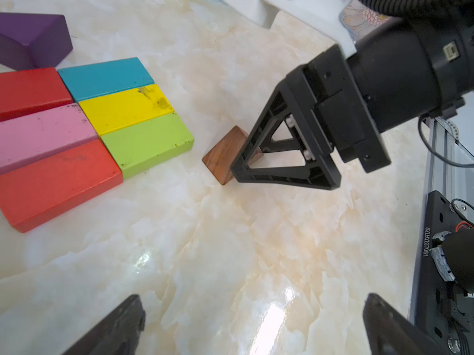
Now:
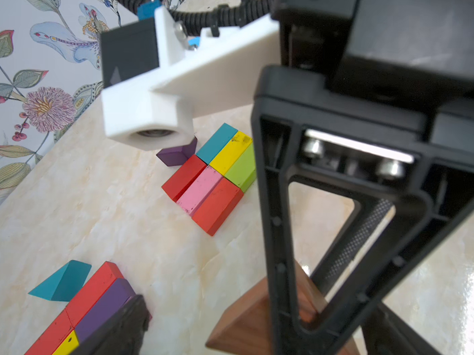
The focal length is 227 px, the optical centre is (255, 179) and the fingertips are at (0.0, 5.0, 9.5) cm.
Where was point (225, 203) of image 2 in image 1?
[80, 186]
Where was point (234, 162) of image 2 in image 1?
[128, 125]
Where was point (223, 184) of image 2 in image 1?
[92, 149]
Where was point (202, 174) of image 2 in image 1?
[55, 112]
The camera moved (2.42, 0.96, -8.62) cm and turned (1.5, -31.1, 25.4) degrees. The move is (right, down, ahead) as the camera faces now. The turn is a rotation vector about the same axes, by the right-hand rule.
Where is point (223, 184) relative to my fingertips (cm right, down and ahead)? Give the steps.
In image 1: (92, 149)
Lens distortion: small
Corrected for the turn = (92, 149) rotated by (-1.5, 31.1, -25.4) degrees = (237, 195)
Parallax in x = 237 − 223 = 14 px
Pixels from centre = 237 − 255 = -18 px
Depth = (focal length × move right − pixels from centre × move ahead) / parallax = (227 × 2.42 − (-18) × (-8.62)) / 14 = (549.34 − 155.16) / 14 = 394.18 / 14 = 28.2 cm
Right of the camera = (x − centre x) × depth / focal length = (223 − 255) × 28.2 / 227 = -4.0 cm
Down from the camera = (y − centre y) × depth / focal length = (184 − 179) × 28.2 / 227 = 0.6 cm
From the fingertips = (right, down, depth) − fingertips = (-4.0, 0.6, 28.2) − (0.0, 5.0, 9.5) = (-4.0, -4.4, 18.7) cm
If I closed now, would that point be between the fingertips? no
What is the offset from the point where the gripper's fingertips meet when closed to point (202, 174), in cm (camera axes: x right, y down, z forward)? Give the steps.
In image 1: (55, 112)
Lens distortion: small
Corrected for the turn = (55, 112) rotated by (-1.5, 31.1, -25.4) degrees = (206, 180)
Parallax in y = 180 − 174 = 6 px, too small to triangulate
Depth ≈ 29.1 cm
Right of the camera = (x − centre x) × depth / focal length = (202 − 255) × 29.1 / 227 = -6.8 cm
Down from the camera = (y − centre y) × depth / focal length = (174 − 179) × 29.1 / 227 = -0.6 cm
From the fingertips = (right, down, depth) − fingertips = (-6.8, -0.6, 29.1) − (0.0, 5.0, 9.5) = (-6.8, -5.6, 19.6) cm
If I closed now, would that point be between the fingertips? no
